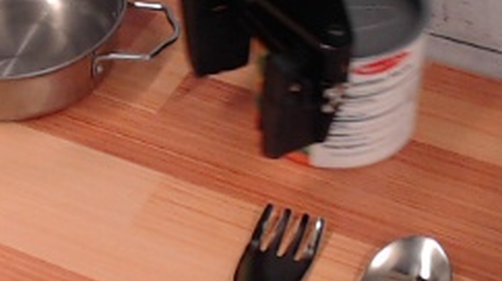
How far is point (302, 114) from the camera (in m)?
0.45
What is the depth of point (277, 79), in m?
0.43
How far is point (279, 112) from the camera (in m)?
0.44
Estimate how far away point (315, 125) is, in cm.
46.0
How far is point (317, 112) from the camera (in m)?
0.46
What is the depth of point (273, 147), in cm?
45.5
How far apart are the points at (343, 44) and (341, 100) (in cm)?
2.6
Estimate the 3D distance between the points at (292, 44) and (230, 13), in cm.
5.6
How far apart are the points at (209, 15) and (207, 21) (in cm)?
0.3
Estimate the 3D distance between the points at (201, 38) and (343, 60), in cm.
7.6
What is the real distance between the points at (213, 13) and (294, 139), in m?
0.06
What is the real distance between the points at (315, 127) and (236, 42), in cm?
5.9
